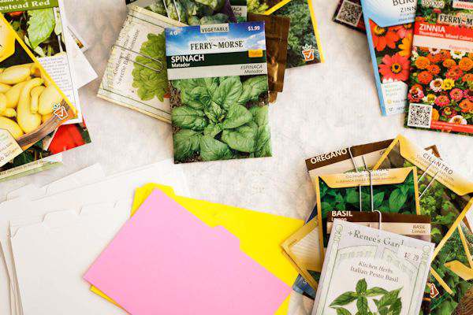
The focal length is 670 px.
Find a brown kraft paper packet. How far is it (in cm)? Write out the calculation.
Position in the image: (275, 48)
Edge pixels: (271, 15), (275, 99)
Apparent size = sqrt((275 - 271)^2 + (99 - 15)^2) = 84 px
True size ≈ 7.0 cm
Distance from the camera = focal length * true size / apparent size = 670 * 7.0 / 84 = 55.8 cm
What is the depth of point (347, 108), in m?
0.57
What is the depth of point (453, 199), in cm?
54.4
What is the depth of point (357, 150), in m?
0.56
